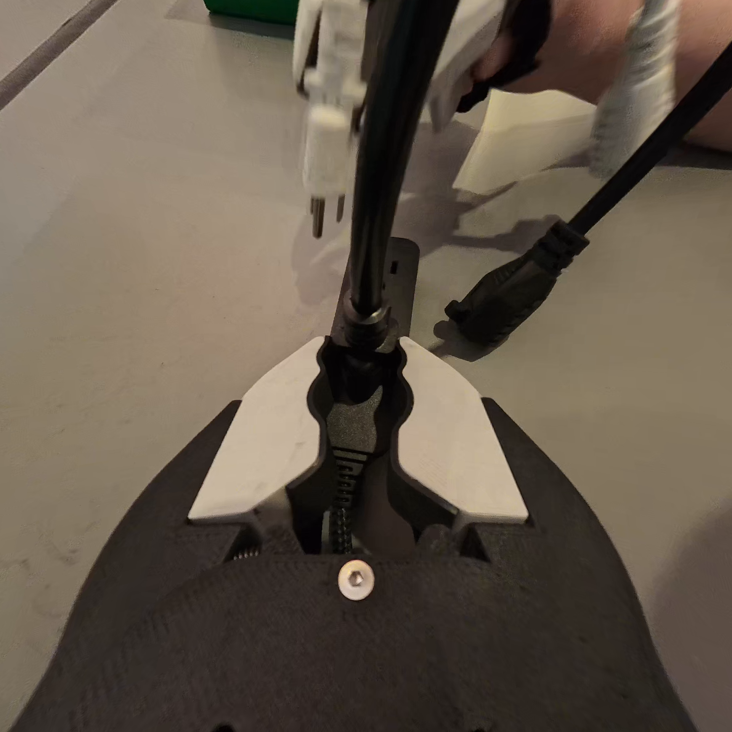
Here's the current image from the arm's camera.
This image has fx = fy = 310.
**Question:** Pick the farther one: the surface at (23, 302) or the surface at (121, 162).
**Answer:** surface at (121, 162)

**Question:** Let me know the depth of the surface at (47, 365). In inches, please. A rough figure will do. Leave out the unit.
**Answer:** 6

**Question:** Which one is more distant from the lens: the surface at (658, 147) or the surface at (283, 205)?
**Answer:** surface at (283, 205)

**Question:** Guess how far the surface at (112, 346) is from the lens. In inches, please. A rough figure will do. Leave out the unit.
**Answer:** 7

